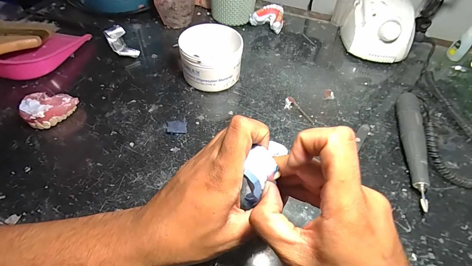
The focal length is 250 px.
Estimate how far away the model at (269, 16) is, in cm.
49.3
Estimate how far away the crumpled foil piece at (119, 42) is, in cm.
42.1
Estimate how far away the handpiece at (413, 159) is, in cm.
31.4
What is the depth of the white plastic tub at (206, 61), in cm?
37.0
